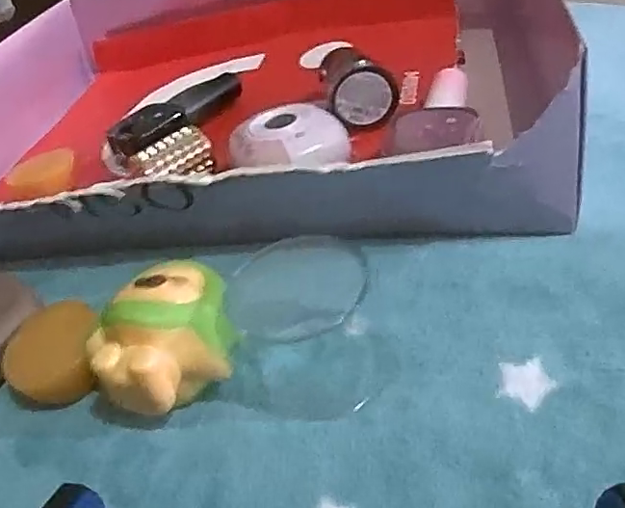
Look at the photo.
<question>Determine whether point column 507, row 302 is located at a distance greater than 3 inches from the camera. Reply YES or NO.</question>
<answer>YES.</answer>
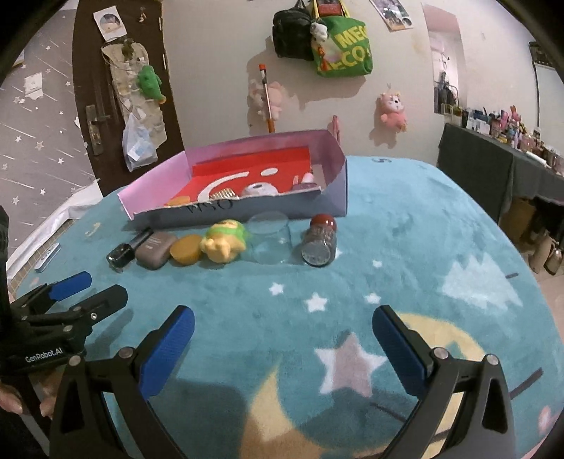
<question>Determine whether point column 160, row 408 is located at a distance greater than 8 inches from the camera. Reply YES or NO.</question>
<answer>NO.</answer>
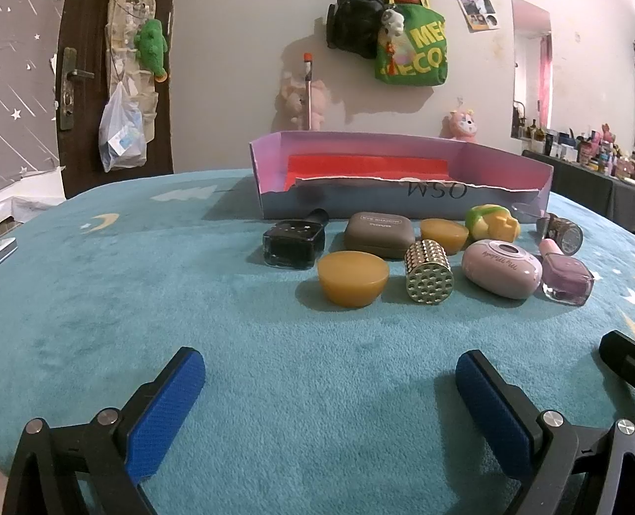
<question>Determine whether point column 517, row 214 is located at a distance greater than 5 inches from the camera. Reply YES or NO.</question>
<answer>YES.</answer>
